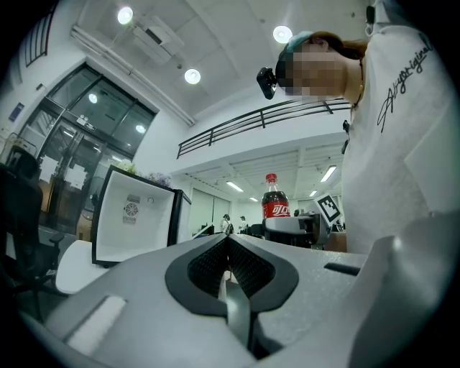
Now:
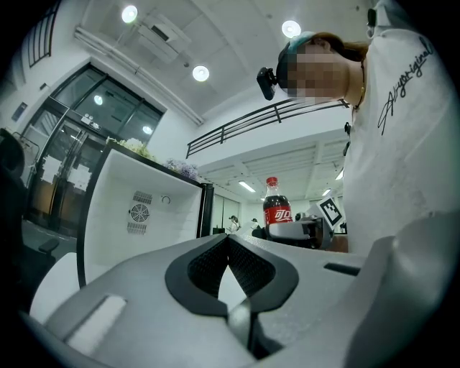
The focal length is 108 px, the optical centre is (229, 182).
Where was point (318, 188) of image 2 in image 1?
[305, 189]
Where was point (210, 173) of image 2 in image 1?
[199, 173]
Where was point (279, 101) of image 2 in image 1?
[266, 106]
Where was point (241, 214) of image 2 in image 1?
[231, 212]
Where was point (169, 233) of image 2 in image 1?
[153, 225]
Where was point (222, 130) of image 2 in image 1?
[211, 132]
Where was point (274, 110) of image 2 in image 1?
[260, 115]
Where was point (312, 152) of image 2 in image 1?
[295, 156]
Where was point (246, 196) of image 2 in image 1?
[236, 195]
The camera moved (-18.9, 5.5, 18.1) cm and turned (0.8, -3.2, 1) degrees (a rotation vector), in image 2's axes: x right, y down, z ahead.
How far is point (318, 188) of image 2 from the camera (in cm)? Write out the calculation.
Same point in image 1: (305, 189)
Lens distortion: too large to triangulate
Depth by eye ≈ 385.8 cm
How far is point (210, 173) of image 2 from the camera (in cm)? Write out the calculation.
Same point in image 1: (199, 173)
Lens distortion: small
Corrected for the turn = (199, 173) rotated by (-0.8, 3.2, -1) degrees = (205, 175)
Disparity in x = 205 − 210 = -5 px, too small to triangulate
Depth by eye ≈ 365.3 cm
